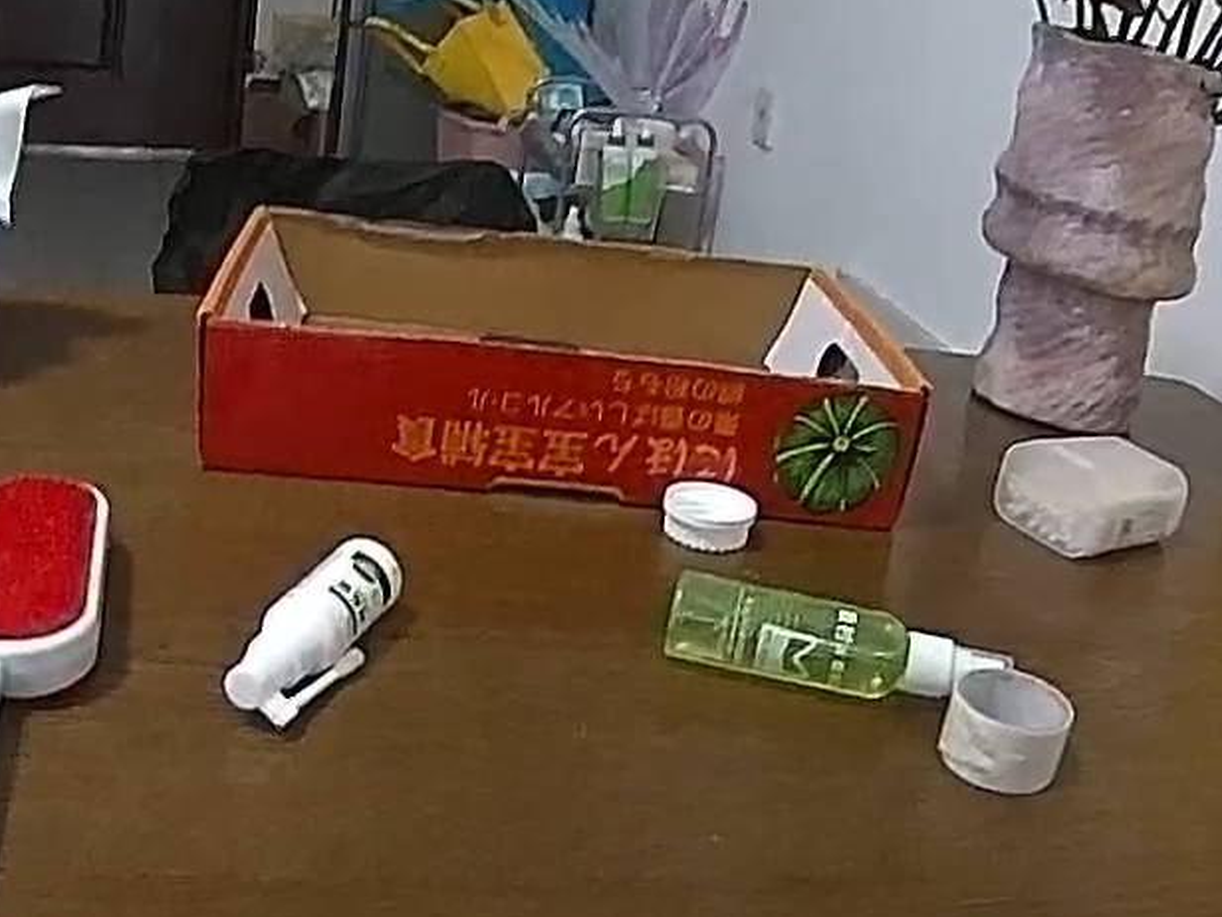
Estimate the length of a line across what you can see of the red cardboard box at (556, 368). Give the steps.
True span ≈ 33.5 cm
Edges: (199, 335), (928, 403)
Span in pixels = √((928 − 199)² + (403 − 335)²) = 732 px
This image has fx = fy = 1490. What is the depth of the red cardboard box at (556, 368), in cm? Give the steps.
Distance from the camera = focal length × true span ÷ span in pixels = 1490 × 33.5 ÷ 732 = 68.2 cm
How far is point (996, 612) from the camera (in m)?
0.633
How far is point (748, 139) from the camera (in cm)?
226.1
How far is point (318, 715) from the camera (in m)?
0.500
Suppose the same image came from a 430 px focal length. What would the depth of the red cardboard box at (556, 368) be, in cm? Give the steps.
Distance from the camera = focal length × true span ÷ span in pixels = 430 × 33.5 ÷ 732 = 19.7 cm
